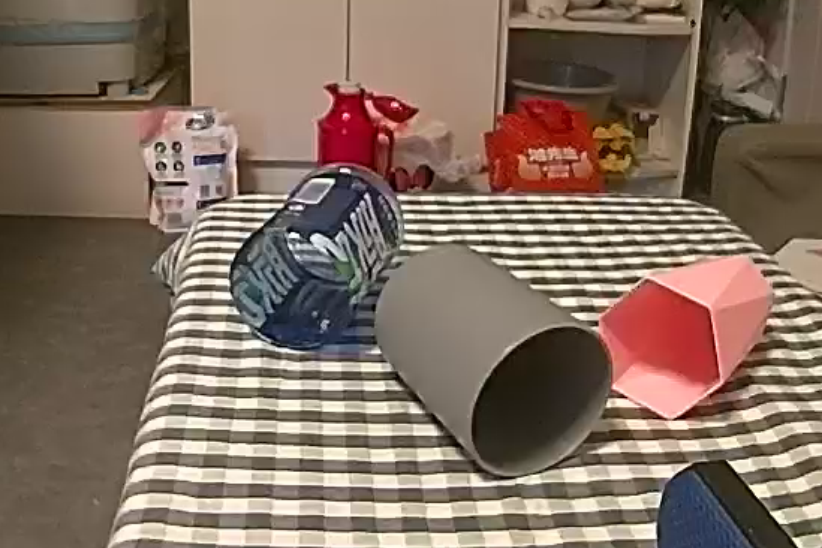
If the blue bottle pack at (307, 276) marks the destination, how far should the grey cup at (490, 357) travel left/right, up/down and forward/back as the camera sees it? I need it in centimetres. 6.7 left, 2.3 up and 11.0 forward
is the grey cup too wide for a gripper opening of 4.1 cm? Yes.
